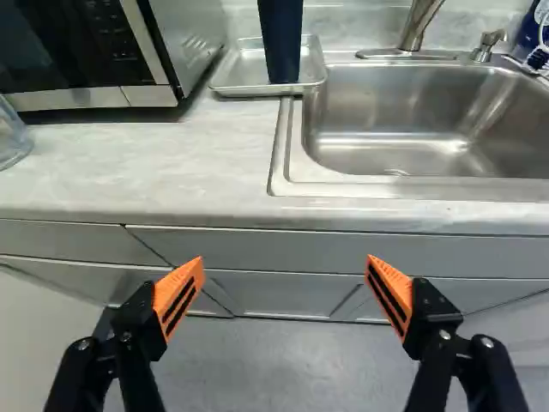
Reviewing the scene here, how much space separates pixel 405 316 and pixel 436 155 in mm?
643

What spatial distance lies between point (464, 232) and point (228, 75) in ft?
1.735

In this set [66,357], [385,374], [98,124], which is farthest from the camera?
[385,374]

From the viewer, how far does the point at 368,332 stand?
0.918 meters

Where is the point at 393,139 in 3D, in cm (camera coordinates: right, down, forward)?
(34.1, -23.0, 62.9)

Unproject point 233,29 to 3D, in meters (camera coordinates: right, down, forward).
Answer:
(-0.138, -0.521, 0.570)

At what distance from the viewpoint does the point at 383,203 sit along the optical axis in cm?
25.3

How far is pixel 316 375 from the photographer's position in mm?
833

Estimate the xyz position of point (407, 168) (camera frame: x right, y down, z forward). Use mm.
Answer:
(342, -125, 559)

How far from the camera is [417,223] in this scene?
0.813ft

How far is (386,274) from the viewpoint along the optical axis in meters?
0.145

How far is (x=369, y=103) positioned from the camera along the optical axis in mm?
577

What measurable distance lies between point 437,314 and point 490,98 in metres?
0.688

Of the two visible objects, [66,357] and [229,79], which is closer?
[66,357]

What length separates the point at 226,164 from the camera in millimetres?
307

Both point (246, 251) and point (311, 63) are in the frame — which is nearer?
point (246, 251)

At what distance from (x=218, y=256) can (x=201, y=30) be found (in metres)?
0.462

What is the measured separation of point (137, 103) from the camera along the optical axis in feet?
1.144

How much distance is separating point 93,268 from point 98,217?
273mm

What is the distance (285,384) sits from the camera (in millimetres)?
819

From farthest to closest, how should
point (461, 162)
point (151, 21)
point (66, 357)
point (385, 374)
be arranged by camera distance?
point (385, 374)
point (461, 162)
point (151, 21)
point (66, 357)

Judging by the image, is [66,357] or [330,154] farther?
[330,154]

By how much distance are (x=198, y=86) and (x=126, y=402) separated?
544 millimetres
